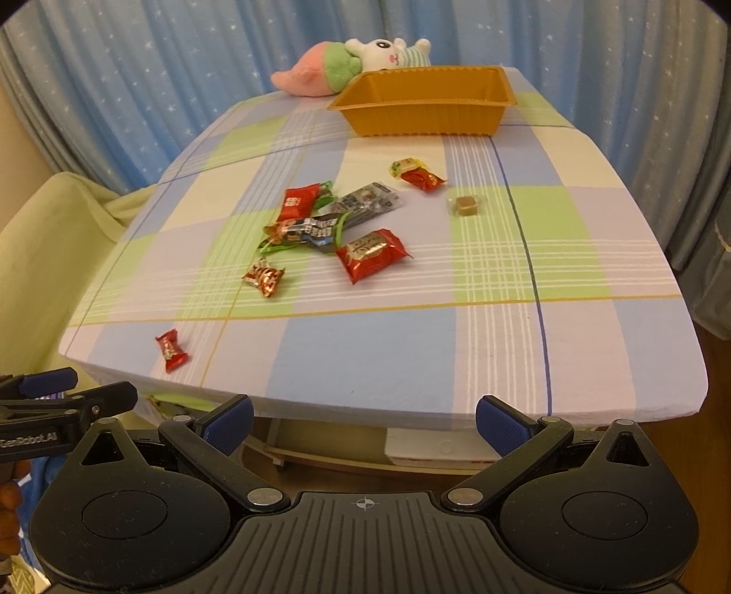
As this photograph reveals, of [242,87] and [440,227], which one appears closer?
[440,227]

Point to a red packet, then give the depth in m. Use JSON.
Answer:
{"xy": [371, 255], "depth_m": 0.303}

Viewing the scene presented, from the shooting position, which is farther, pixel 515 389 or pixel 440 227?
pixel 440 227

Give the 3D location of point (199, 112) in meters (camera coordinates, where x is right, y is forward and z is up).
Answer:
(-0.562, 0.919, 0.698)

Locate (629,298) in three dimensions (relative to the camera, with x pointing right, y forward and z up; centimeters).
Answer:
(24.4, 24.6, 1.7)

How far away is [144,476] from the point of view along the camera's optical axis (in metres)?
0.055

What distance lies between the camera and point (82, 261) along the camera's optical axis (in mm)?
1029

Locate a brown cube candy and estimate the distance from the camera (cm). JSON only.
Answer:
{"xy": [466, 204], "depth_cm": 34.2}

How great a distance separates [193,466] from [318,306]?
0.253m

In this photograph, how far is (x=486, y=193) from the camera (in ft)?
1.194

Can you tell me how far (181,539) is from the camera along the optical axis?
1.62 inches

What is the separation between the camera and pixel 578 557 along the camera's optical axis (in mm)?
36

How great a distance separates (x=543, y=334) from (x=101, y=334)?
0.520 metres

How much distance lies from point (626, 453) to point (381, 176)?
1.380 ft

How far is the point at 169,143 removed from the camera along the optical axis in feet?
3.358

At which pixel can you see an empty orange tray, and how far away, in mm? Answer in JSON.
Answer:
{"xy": [421, 114], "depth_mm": 427}

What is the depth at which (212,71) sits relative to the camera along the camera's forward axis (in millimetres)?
787

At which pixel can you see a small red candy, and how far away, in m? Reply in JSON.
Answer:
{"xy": [172, 350], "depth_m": 0.305}

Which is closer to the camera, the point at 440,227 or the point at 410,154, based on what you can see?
the point at 440,227

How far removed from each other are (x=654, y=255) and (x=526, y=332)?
0.195 metres

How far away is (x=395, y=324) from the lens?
0.286 metres

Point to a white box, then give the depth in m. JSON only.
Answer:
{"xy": [434, 450], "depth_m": 0.659}
